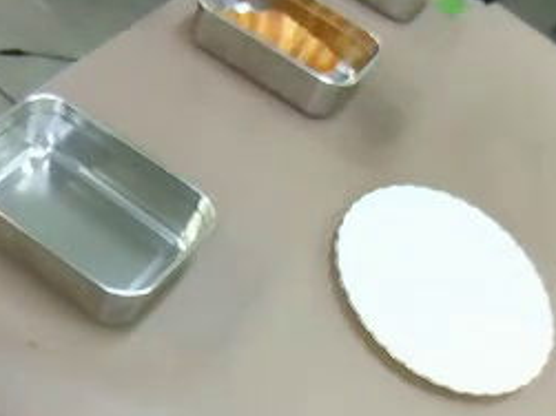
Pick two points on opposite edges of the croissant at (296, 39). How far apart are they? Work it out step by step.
Actual span ≈ 11.5 cm
Edge pixels: (249, 11), (338, 65)
Span in pixels = √((338 − 249)² + (65 − 11)²) = 104 px
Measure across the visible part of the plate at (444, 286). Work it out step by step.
Actual span ≈ 22.7 cm
Edge pixels: (357, 202), (533, 377)
Span in pixels = √((533 − 357)² + (377 − 202)²) = 248 px
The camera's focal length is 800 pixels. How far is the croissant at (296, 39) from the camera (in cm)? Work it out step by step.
Depth = focal length × actual span ÷ span in pixels = 800 × 11.5 ÷ 104 = 88.5 cm
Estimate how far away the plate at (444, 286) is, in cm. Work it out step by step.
Depth = focal length × actual span ÷ span in pixels = 800 × 22.7 ÷ 248 = 73.2 cm
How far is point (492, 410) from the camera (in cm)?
65.1
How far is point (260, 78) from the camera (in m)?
0.78
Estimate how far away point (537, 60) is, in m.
1.02
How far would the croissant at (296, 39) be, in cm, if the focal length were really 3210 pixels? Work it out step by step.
Depth = focal length × actual span ÷ span in pixels = 3210 × 11.5 ÷ 104 = 355.0 cm
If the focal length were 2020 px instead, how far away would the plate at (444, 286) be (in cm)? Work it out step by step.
Depth = focal length × actual span ÷ span in pixels = 2020 × 22.7 ÷ 248 = 184.9 cm
